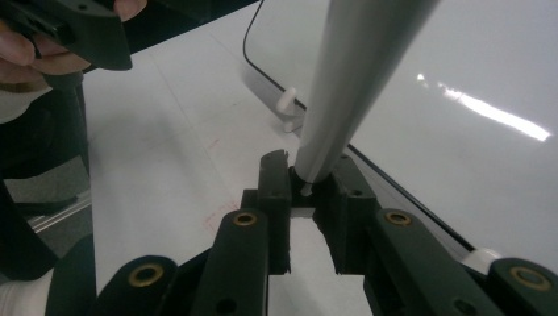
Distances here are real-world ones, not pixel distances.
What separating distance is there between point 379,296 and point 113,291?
0.06 metres

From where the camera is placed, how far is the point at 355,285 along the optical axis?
0.16m

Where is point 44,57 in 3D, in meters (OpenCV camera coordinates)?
(-0.141, -0.060, 0.171)

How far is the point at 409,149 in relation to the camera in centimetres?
15.8

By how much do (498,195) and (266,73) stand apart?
203 millimetres

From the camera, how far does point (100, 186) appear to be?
26.1 centimetres

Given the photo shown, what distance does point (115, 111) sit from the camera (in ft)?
1.13

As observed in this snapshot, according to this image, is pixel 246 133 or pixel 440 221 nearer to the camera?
pixel 440 221

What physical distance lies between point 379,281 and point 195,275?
0.146 ft

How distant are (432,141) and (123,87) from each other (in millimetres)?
379

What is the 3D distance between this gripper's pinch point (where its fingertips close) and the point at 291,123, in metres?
0.14

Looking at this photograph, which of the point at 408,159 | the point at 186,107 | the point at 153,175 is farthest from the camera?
the point at 186,107

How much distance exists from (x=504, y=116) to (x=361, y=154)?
0.07 metres

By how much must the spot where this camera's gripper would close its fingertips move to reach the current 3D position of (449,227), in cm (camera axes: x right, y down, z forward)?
(7.4, 2.7, 2.5)

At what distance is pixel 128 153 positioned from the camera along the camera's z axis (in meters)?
0.28

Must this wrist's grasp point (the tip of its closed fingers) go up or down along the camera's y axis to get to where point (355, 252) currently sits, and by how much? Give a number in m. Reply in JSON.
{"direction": "down", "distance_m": 0.019}

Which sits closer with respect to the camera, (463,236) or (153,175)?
(463,236)

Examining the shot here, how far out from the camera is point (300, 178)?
0.314ft

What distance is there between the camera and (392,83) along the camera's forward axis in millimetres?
173

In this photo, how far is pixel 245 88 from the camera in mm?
316

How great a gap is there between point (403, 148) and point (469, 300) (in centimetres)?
12.4

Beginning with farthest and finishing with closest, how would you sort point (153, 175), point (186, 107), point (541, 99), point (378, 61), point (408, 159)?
point (186, 107) → point (153, 175) → point (408, 159) → point (541, 99) → point (378, 61)

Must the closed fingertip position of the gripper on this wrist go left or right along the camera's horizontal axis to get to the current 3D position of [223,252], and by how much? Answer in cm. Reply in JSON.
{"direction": "left", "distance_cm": 2.0}

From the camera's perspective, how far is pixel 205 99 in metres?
0.32

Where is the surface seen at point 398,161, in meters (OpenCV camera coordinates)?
(0.068, 0.002, 0.161)

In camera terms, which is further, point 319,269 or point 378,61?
point 319,269

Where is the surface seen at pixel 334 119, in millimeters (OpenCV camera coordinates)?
(12, -8, 60)
